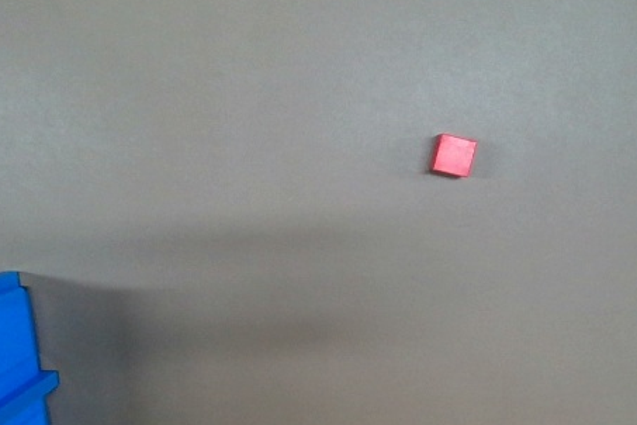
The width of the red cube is 1.4 inches.
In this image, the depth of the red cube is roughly 20.4 inches.
